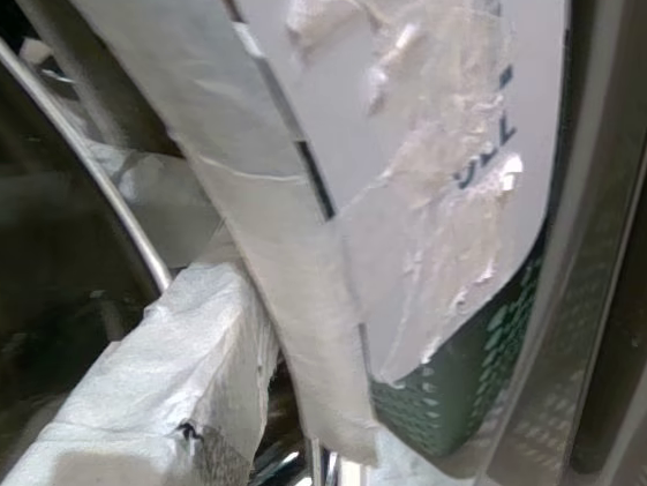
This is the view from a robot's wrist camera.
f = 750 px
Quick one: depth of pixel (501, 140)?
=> 109 mm.
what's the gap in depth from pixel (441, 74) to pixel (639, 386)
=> 265 mm.
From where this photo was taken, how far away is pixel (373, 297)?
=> 99 mm.
